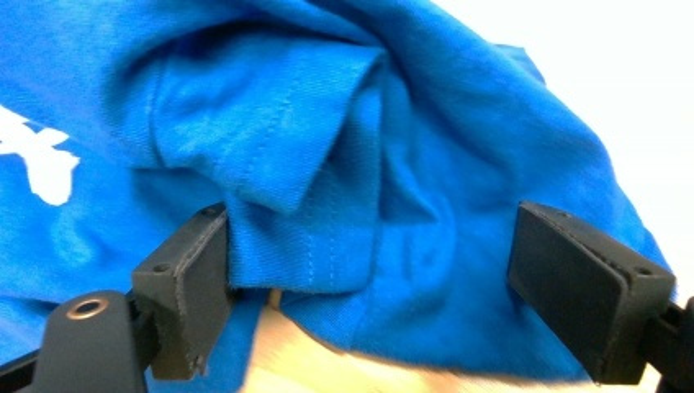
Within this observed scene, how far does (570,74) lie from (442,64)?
0.116 meters

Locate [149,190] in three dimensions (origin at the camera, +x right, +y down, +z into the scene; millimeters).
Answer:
(-52, -1, 93)

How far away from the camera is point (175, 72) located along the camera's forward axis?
0.255 feet

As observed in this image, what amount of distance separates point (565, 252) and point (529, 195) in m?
0.024

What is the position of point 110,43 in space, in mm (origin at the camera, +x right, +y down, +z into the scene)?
(-49, -31, 73)

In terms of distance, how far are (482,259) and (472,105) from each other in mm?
40

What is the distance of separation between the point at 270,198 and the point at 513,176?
0.206 ft

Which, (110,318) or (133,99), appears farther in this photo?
(133,99)

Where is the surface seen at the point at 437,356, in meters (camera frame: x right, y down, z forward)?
(0.024, 0.042, 0.092)

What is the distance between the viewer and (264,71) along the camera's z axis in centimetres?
8.1

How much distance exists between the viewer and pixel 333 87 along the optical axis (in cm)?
7.8

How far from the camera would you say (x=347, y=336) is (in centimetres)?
8.5

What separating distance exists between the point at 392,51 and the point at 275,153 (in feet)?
0.129

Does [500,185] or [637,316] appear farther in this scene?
[500,185]

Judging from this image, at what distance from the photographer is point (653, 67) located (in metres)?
0.174

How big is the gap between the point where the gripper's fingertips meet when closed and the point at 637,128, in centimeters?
12.9

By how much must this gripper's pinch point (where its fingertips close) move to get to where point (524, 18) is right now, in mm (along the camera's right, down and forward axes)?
(82, -97, 67)

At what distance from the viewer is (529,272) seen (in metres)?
0.085

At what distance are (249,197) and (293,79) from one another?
28mm

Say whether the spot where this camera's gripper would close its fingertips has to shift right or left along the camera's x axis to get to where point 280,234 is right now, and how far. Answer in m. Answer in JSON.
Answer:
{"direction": "left", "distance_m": 0.024}

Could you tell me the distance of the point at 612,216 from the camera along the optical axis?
91mm

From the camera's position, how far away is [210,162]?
7.4cm

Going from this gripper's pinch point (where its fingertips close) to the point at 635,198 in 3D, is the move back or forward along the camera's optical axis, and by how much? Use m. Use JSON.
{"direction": "forward", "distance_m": 0.023}

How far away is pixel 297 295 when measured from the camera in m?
0.087
